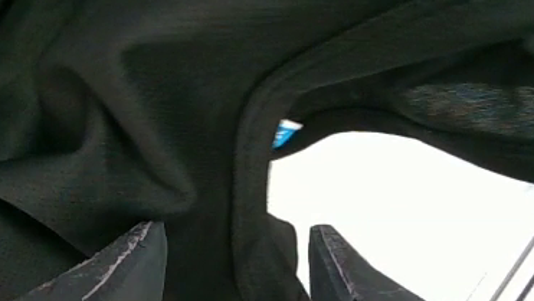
(1) In the left-right direction, how far is the shirt located at (x=95, y=81) from the fingers? Answer in m. No need to be exact. Return JSON. Use signs: + is right.
Solution: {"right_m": -0.03}
(2) Advance the TCP 0.03m along its approach direction: would it remain short of the shirt located at (x=95, y=81)? Return JSON.
Solution: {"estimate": false}
